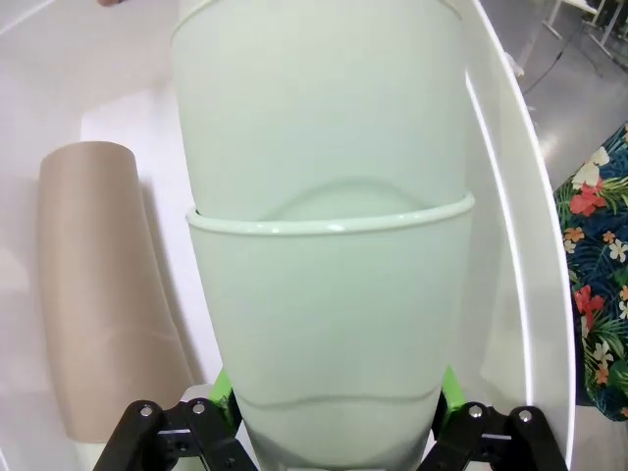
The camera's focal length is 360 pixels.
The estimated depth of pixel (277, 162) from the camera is 61 millimeters.
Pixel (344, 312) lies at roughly 69 millimeters from the camera.
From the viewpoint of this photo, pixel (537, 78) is 1454 millimeters away.
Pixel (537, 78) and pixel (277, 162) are 2034 millimeters apart.
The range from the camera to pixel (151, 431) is 82 millimeters.
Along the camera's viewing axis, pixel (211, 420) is 88 millimeters out.
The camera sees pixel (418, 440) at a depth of 96 millimeters.
